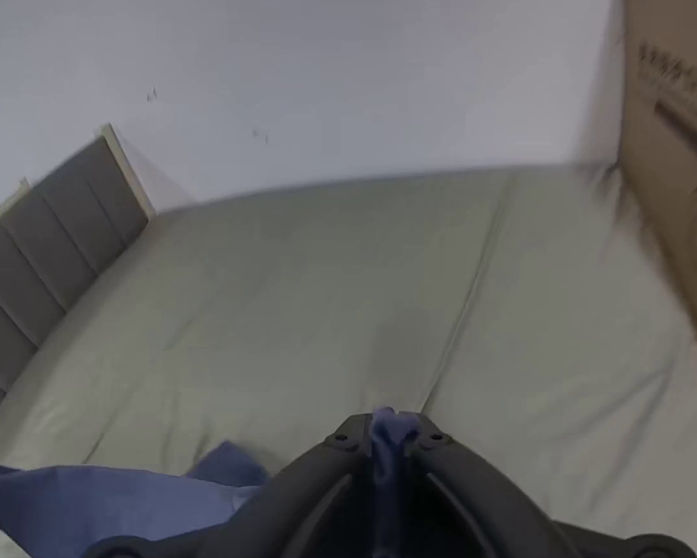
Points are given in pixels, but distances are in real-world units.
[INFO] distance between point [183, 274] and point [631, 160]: 1.068 metres
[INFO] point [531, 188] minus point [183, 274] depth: -0.131 metres
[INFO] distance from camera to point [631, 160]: 0.608 metres
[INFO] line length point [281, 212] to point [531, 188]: 0.607 metres
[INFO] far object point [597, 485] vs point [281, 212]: point [281, 212]
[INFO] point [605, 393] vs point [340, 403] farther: point [340, 403]
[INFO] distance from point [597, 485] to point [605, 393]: 0.117 metres
